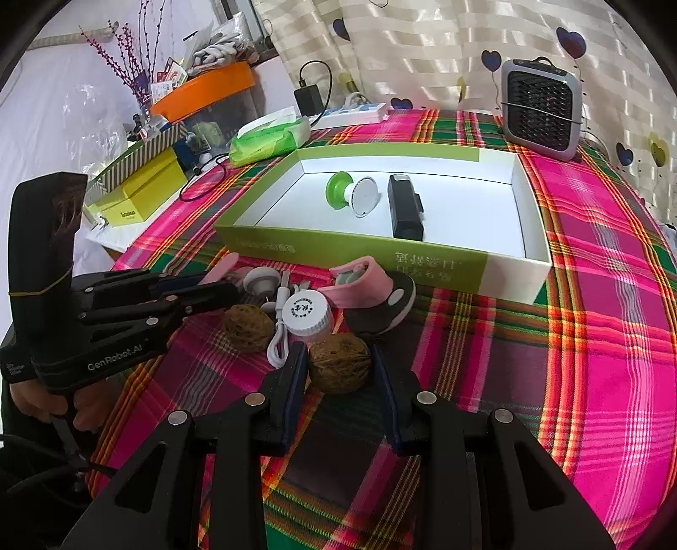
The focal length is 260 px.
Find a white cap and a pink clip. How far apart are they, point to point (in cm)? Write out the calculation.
White cap: at (306, 312), depth ≈ 14.3 cm
Pink clip: at (372, 289), depth ≈ 12.8 cm
Difference across the image ≈ 3.7 cm
Depth difference = 14.3 − 12.8 = 1.5 cm
Distance = √(difference across the image² + depth difference²) = √(3.7² + 1.5²) = 4.0 cm
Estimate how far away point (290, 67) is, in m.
0.45
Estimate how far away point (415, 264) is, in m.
0.14
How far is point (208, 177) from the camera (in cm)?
42.8
